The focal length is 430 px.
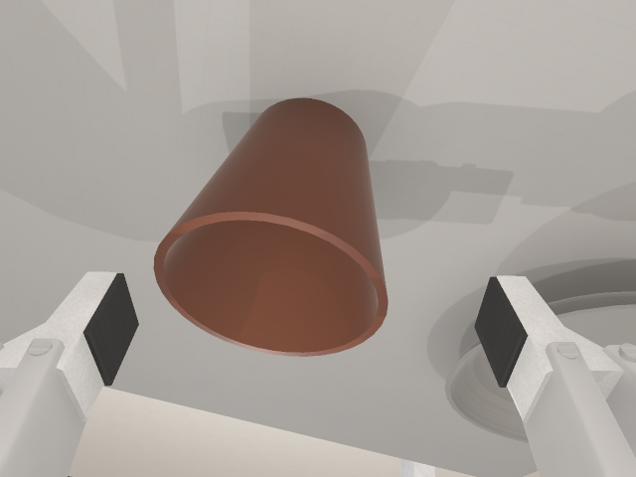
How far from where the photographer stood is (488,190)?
0.19m

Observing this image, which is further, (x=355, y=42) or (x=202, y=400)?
(x=202, y=400)

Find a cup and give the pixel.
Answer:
(277, 263)

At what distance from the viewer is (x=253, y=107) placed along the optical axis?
7.06 inches

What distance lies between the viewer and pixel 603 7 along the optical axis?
0.14 metres

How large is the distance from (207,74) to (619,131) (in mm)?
161

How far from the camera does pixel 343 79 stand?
16.5 cm

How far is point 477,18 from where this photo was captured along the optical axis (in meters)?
0.14

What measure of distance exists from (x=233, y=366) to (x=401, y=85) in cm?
27.2

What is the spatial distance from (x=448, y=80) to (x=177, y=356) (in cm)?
30.0

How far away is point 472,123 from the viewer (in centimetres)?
17.1

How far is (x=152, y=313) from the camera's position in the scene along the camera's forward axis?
313mm

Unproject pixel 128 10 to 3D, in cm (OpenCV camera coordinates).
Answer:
(-6.9, -8.3, 15.7)

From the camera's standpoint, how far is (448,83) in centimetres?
16.1

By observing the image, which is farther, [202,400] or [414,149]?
[202,400]

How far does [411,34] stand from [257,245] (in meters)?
0.10

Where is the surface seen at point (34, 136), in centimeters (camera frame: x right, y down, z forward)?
(-13.5, -4.9, 20.7)
